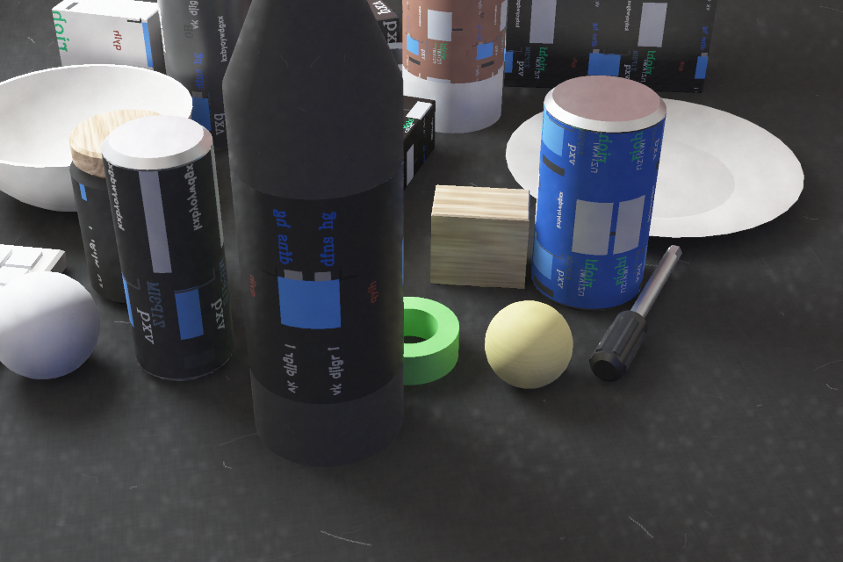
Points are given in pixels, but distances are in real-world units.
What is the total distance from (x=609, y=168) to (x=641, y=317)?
86 mm

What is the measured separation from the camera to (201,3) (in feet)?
2.479

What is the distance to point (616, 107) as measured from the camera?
60.8 cm

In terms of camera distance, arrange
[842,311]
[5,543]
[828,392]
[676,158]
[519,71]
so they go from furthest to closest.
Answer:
[519,71]
[676,158]
[842,311]
[828,392]
[5,543]

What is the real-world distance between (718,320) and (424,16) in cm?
30.7

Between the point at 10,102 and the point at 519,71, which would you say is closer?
the point at 10,102

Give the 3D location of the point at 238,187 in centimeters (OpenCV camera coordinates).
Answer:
(-7.8, -4.0, 48.6)

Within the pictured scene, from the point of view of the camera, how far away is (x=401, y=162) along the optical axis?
1.625 feet

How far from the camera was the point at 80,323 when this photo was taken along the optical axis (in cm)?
58.4

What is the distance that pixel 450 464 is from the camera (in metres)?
0.556

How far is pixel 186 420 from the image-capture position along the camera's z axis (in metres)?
0.582

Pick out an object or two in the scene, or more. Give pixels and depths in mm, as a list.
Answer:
- can (595,190): 613 mm

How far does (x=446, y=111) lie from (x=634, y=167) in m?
0.258

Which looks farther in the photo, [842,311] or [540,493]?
[842,311]

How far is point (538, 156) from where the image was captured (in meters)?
0.795

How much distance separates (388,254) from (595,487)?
15.3cm

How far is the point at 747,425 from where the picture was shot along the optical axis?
1.909 ft

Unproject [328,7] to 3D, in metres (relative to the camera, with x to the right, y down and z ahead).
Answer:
(-0.036, -0.106, 0.443)
